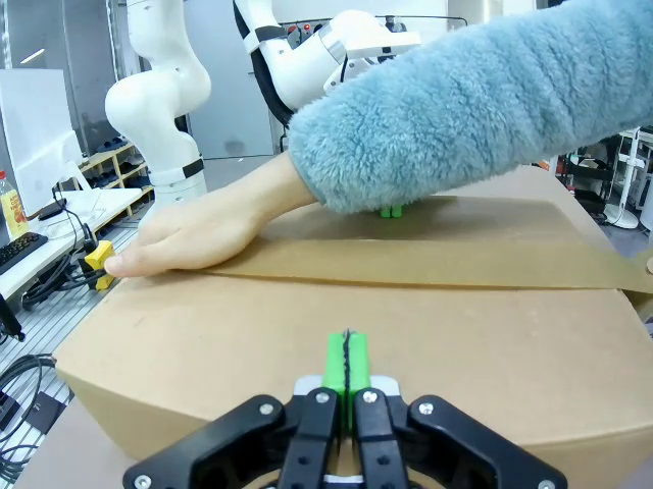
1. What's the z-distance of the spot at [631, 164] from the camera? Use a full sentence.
From the viewpoint of this photo, the spot at [631, 164] is 194.2 cm away.
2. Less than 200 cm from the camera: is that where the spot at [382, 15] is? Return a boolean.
false
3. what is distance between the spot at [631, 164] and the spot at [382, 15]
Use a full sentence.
The distance separating the spot at [631, 164] and the spot at [382, 15] is roughly 267.0 cm.
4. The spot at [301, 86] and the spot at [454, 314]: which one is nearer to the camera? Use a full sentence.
Between the spot at [301, 86] and the spot at [454, 314], the one more in the foreground is the spot at [454, 314].
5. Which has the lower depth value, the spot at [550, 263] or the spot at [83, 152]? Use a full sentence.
Of the spot at [550, 263] and the spot at [83, 152], the camera is closer to the spot at [550, 263].
